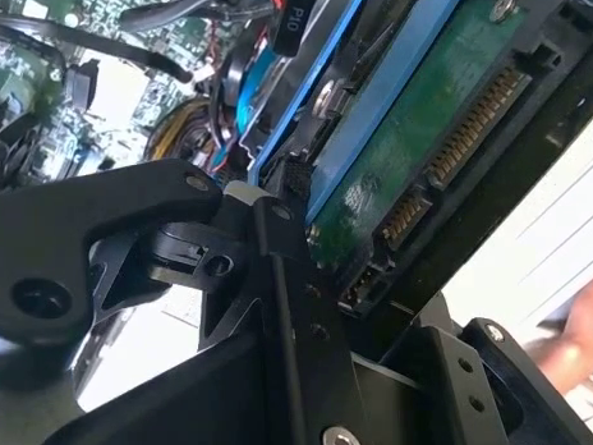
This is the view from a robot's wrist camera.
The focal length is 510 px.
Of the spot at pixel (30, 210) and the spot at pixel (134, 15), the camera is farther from the spot at pixel (134, 15).
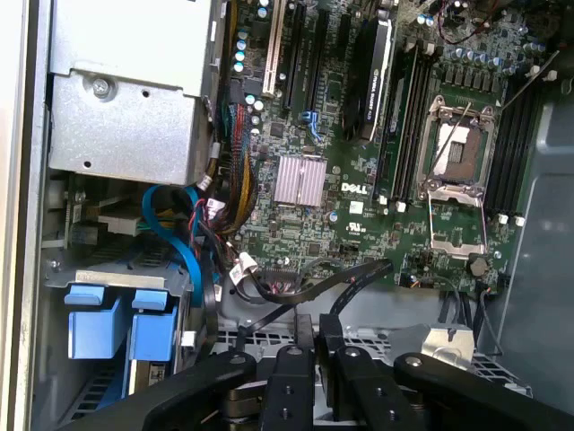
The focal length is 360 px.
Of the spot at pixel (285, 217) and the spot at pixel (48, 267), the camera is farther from the spot at pixel (285, 217).
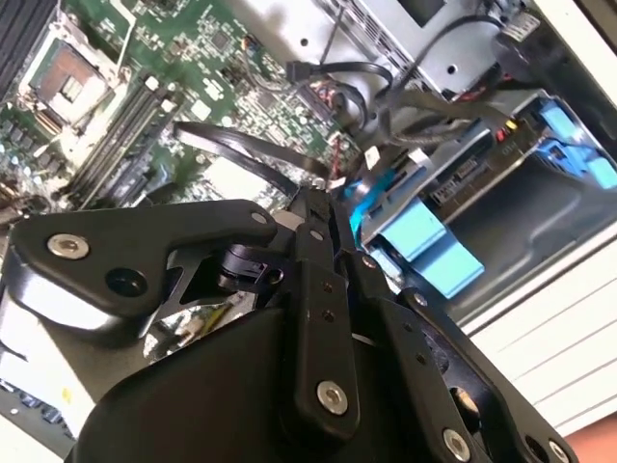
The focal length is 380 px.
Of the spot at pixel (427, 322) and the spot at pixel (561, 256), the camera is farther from the spot at pixel (561, 256).
